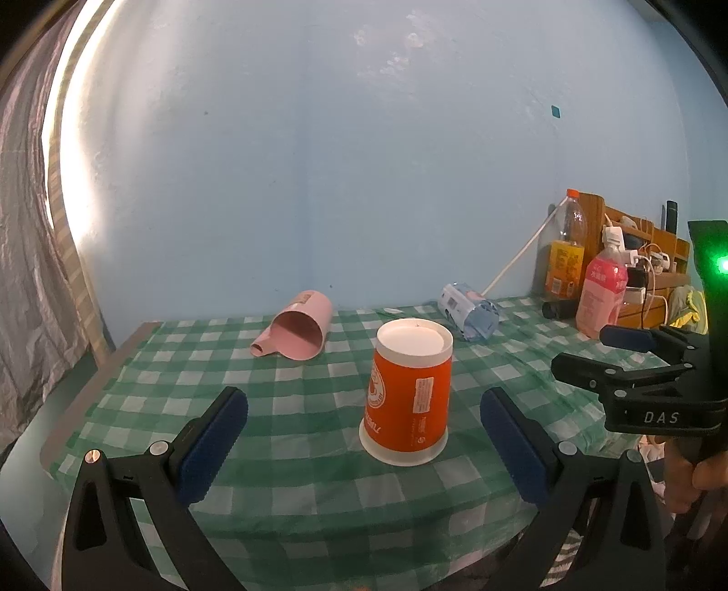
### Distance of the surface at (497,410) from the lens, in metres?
I'd say 0.092 m.

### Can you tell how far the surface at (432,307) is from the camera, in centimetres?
Its depth is about 54.8 cm.

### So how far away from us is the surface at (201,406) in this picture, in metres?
Depth: 0.272 m.

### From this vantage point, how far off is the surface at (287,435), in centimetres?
About 24.9 cm from the camera.

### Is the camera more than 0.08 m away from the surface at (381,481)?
Yes

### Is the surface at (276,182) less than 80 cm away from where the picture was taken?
Yes

